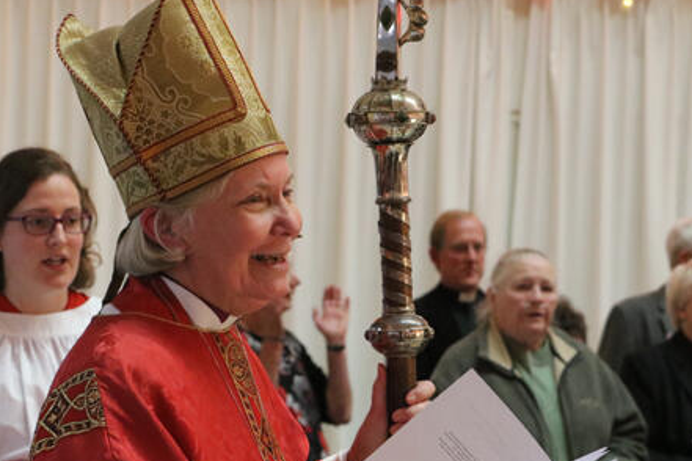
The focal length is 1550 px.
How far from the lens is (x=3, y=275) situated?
337cm

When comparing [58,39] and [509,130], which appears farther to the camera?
[509,130]

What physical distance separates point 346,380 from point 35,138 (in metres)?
2.79

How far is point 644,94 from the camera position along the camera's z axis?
8.27 meters

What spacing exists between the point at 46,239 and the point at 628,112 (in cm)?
549

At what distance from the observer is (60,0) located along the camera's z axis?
25.5 feet

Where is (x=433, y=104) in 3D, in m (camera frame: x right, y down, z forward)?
(0.45, -0.66, 8.11)

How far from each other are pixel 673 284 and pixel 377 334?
3.12 m

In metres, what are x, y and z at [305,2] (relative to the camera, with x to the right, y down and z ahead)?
(-0.21, -1.17, 7.98)

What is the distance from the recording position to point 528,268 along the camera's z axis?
16.0ft

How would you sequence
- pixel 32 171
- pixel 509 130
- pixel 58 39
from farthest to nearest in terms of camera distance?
pixel 509 130 → pixel 32 171 → pixel 58 39

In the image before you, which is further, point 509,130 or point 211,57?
point 509,130

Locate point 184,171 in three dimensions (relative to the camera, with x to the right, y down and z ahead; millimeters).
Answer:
(-243, -89, 2326)

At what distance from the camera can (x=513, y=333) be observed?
4.86 metres

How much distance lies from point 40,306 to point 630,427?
2.26 meters

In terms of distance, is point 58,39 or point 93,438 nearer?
point 93,438

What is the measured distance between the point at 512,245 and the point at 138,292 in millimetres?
5944

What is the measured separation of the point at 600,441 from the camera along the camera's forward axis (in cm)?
479

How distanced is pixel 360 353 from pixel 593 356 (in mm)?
2975

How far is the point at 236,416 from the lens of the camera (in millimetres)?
2351

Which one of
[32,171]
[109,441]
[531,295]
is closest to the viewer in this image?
[109,441]

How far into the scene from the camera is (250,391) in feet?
8.03

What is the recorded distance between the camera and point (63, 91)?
7.80m
